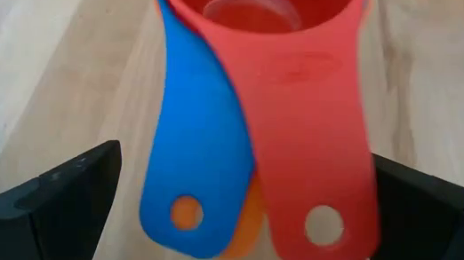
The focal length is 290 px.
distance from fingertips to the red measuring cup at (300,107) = 3.9 cm
